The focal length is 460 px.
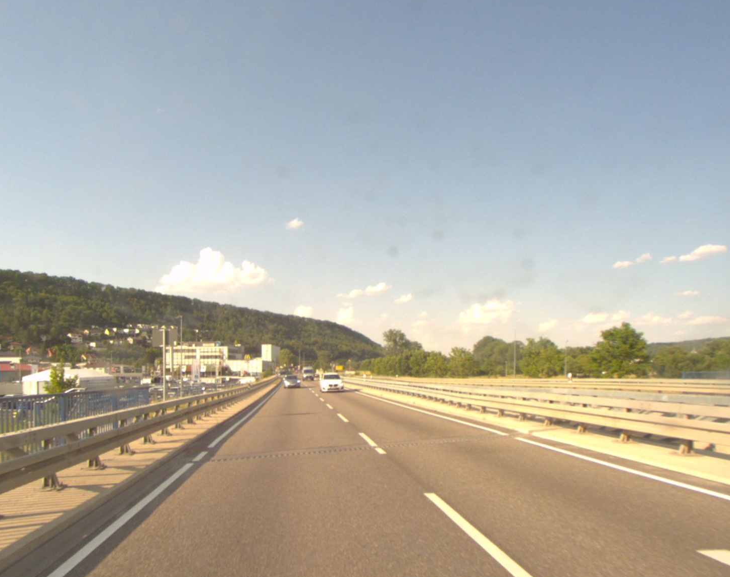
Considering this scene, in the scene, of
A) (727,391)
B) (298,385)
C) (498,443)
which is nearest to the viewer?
(498,443)

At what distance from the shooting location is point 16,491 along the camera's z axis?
3.99m

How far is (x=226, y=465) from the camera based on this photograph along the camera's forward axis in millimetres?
7932

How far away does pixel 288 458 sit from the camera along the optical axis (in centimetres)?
968

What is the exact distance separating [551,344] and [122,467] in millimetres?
66367

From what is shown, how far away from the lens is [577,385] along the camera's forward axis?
2968 cm

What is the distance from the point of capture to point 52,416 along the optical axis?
278 inches

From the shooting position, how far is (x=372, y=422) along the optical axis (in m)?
17.5

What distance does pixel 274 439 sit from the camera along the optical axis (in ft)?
36.3

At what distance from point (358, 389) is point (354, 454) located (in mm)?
41057

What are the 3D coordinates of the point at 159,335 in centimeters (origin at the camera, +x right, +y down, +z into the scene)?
(-702, 151, 1481)

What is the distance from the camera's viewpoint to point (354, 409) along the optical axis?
986 inches

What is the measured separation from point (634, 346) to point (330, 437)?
46360mm

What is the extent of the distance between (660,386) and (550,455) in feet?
54.3

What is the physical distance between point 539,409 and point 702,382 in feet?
49.6

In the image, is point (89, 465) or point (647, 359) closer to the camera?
point (89, 465)

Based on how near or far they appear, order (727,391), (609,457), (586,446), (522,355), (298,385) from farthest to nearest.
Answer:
(522,355)
(298,385)
(727,391)
(586,446)
(609,457)

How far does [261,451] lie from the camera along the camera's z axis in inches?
366

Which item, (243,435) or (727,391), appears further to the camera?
(727,391)

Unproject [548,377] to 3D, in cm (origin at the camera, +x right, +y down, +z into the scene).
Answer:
(2428, 1233, 6580)

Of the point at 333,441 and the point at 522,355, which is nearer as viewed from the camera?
the point at 333,441

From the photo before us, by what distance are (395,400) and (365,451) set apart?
22024mm

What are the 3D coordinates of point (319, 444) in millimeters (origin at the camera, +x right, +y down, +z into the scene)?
(-1222, 4100, 11668)
